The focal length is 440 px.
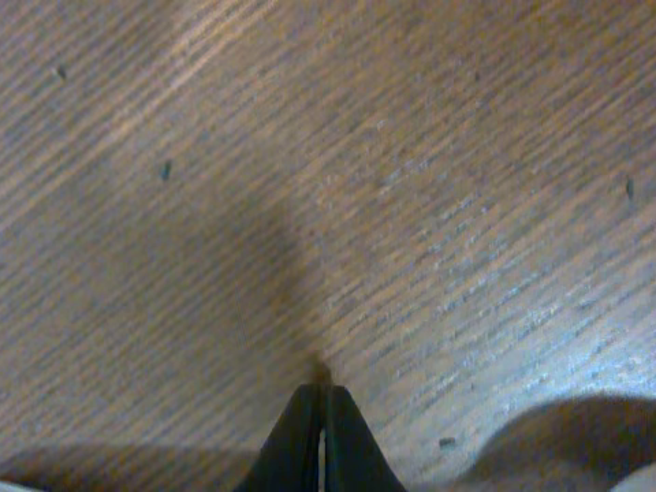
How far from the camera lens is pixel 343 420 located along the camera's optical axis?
74 millimetres

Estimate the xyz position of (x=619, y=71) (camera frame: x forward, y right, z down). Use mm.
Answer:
(93, 61, -37)

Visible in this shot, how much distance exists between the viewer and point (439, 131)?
0.095 m

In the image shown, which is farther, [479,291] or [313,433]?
[479,291]

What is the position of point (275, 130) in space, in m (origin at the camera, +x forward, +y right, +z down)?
(0.098, -0.012, -0.026)

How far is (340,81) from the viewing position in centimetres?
9.7

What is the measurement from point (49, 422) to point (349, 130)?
0.097 meters

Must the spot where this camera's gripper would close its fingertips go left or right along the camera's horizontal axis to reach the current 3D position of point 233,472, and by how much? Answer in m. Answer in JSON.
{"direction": "left", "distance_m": 0.019}

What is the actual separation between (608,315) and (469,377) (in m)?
0.032

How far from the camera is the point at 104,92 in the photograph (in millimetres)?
100

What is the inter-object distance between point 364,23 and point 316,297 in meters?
0.061

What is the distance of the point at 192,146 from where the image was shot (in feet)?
0.325

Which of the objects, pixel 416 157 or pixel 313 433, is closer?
pixel 313 433

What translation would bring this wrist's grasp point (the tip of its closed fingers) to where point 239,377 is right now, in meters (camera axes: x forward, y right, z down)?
(0.004, -0.017, -0.005)

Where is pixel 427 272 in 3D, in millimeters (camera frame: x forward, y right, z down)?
(96, 21, 6)

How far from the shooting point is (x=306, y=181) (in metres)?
0.097

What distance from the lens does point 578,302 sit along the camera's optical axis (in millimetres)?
94

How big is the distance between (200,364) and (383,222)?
0.170 ft

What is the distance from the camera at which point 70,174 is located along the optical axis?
0.331 ft

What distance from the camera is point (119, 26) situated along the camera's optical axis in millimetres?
100

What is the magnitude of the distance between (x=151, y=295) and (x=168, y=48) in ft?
0.185

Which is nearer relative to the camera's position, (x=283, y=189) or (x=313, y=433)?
(x=313, y=433)

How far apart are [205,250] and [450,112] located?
0.061m

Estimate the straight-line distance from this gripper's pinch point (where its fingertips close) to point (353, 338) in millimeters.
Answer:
16
